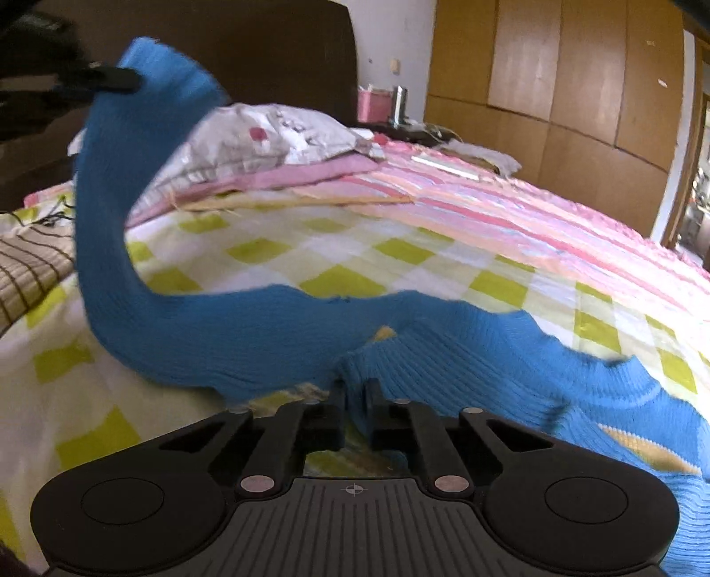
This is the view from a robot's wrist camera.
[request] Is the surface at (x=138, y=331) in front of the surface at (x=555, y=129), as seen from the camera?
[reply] Yes.
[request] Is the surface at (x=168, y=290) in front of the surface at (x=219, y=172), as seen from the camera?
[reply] Yes.
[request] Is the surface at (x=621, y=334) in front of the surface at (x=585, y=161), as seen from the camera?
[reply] Yes.
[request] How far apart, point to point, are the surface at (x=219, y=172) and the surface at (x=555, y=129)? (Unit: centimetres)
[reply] Estimated: 193.1 centimeters.
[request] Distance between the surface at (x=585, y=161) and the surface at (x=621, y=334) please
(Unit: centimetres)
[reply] My estimate is 185.9 centimeters.
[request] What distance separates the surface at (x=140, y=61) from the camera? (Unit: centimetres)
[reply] Around 13.4 centimeters.
